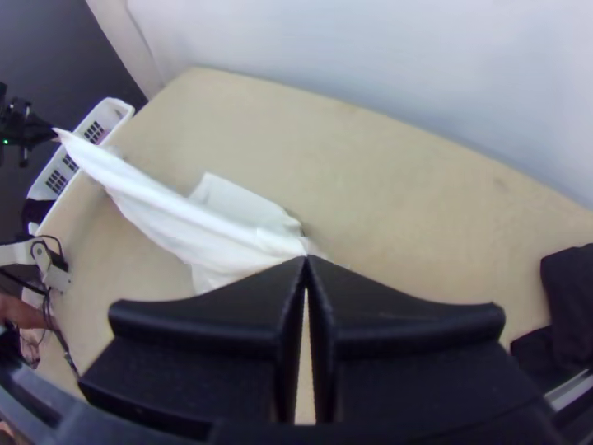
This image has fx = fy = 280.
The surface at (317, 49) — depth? around 19.0 inches
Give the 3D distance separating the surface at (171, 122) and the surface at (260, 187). around 14.0 inches
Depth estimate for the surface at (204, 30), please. around 24.1 inches
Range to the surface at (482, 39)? around 10.7 inches
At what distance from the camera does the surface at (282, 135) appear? around 19.8 inches
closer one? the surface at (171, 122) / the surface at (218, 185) the surface at (218, 185)
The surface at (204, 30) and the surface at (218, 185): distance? around 19.2 inches
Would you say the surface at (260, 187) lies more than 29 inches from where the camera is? no
